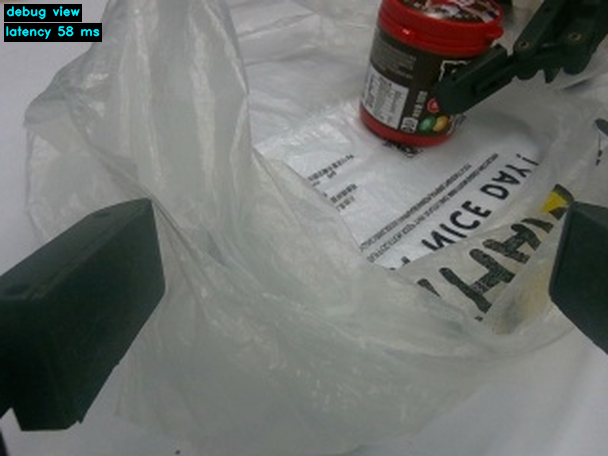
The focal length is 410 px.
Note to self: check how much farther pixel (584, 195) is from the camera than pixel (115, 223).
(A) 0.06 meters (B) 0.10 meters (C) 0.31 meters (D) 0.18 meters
B

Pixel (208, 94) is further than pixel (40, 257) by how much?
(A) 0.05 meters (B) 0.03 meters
A

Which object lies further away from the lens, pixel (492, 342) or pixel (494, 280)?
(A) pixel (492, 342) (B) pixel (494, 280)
B

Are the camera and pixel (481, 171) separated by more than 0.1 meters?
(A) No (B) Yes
B

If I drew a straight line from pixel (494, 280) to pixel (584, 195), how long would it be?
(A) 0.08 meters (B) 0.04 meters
A

